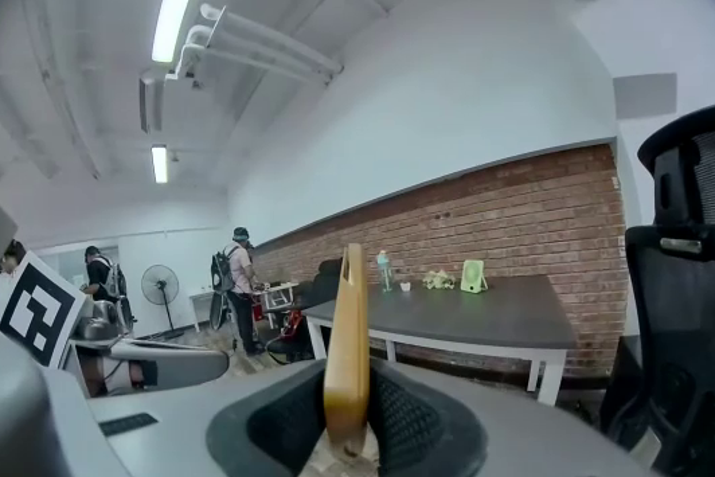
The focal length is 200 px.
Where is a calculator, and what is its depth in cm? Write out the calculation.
Location: (347, 341)
Edge pixels: (328, 350), (368, 350)
Size in pixels = 368 - 328 = 40 px
Real size ≈ 1.9 cm
Distance = focal length × real size / size in pixels = 200 × 1.9 / 40 = 9.5 cm
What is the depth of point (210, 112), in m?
2.019
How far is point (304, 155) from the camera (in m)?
2.058
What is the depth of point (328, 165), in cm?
182.8
